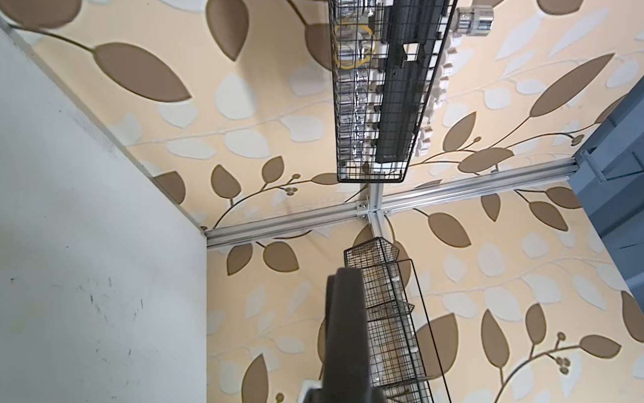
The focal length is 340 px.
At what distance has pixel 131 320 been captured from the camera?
464 millimetres

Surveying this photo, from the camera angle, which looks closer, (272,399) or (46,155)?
(46,155)

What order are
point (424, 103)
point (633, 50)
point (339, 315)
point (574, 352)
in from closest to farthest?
point (339, 315) → point (424, 103) → point (633, 50) → point (574, 352)

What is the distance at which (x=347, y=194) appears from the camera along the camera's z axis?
0.805 m

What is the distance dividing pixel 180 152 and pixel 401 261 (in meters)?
0.514

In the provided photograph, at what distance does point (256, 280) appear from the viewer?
806mm

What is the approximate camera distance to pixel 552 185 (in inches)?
33.14

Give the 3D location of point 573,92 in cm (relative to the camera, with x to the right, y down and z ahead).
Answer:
(49.0, -19.8, 62.6)

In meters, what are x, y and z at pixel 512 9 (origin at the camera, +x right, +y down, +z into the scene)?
(0.271, -0.253, 0.468)

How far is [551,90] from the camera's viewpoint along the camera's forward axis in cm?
61.4

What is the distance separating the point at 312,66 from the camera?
498mm

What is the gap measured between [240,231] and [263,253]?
0.074 metres

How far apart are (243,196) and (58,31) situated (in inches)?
15.51

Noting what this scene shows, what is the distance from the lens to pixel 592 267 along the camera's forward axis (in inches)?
28.63

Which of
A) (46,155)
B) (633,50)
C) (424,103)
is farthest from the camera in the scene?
(633,50)

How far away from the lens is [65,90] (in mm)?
461

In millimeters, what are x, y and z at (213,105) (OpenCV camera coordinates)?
(-164, -135, 532)

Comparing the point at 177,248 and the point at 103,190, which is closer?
the point at 103,190

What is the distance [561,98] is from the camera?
2.082 ft

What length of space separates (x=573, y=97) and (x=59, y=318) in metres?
0.870

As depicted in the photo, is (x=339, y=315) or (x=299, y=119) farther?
(x=299, y=119)

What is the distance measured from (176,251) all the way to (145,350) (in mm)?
189

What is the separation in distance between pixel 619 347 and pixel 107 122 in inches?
40.48
